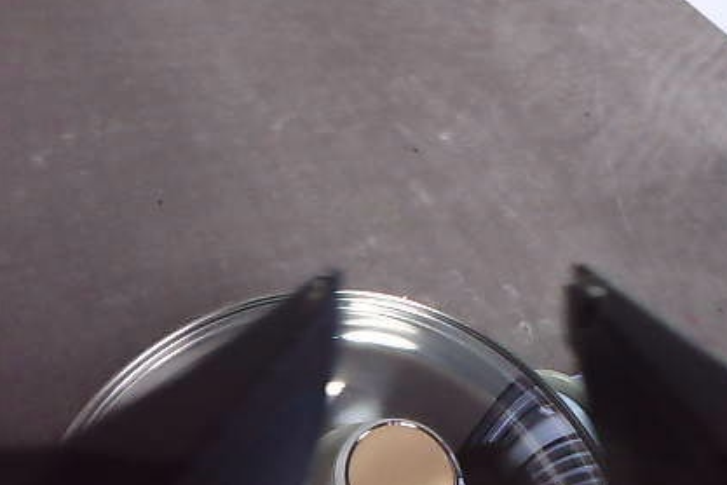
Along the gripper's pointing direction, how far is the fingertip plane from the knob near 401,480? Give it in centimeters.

About 10 cm along the axis.

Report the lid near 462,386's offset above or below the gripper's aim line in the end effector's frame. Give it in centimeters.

You'd move 18 cm down.

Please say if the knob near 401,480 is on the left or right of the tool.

Left, judging by the image.

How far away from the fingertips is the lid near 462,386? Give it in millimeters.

Roughly 281 mm.

